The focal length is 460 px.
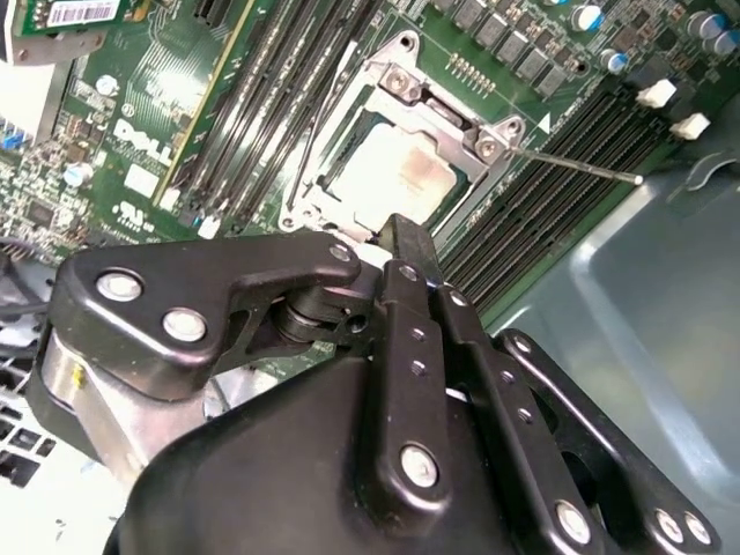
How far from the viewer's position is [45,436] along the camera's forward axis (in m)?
0.24

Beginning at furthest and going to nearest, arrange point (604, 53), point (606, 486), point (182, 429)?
1. point (604, 53)
2. point (606, 486)
3. point (182, 429)

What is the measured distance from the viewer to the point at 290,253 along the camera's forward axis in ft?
0.34

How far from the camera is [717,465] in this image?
0.407 feet

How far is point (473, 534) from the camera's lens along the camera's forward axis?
0.06 meters

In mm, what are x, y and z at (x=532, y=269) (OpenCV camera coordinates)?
(81, -3, 227)

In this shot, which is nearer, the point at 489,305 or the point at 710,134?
the point at 710,134

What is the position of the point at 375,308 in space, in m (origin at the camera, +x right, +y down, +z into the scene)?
(0.002, 0.008, 0.105)

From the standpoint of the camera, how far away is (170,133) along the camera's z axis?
198 mm

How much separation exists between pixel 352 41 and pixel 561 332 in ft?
0.49

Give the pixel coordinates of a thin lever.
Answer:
(577,167)

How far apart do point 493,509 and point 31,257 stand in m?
0.26

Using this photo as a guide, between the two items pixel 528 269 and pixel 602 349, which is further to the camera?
pixel 528 269

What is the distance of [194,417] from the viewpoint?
71 mm

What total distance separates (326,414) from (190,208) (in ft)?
0.51

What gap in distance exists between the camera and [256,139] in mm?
195

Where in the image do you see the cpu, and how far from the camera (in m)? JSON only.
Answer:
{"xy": [394, 177], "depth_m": 0.197}

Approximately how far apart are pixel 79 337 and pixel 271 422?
31 mm

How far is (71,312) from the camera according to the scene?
6.6 centimetres
